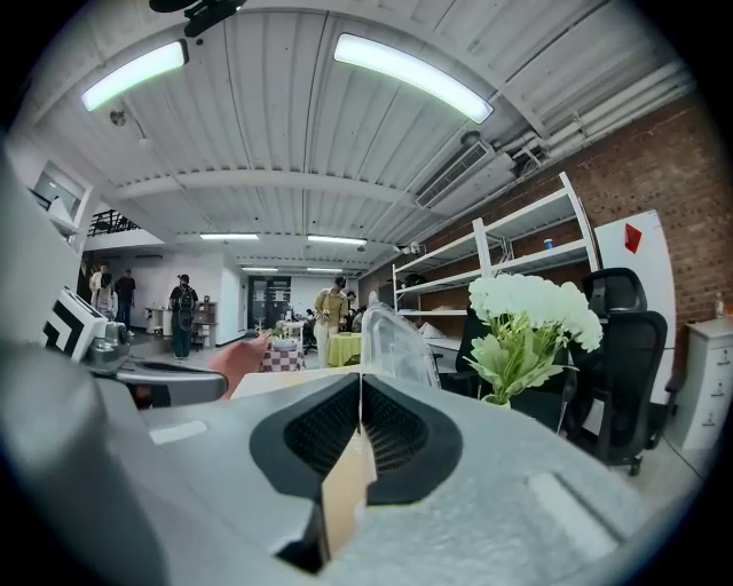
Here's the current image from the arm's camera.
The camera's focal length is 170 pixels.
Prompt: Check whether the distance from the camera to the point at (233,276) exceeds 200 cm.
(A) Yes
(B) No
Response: (A) Yes

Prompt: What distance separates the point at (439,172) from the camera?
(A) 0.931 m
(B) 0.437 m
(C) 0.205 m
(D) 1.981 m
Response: (D) 1.981 m

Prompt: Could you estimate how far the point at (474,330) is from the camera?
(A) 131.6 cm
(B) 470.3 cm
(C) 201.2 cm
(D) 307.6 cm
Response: (A) 131.6 cm

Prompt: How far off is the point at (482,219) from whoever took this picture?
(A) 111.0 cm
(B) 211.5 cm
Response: (B) 211.5 cm

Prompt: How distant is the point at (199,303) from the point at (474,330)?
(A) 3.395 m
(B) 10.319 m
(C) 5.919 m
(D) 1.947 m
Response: (C) 5.919 m

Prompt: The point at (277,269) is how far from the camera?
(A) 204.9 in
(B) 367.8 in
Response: (A) 204.9 in

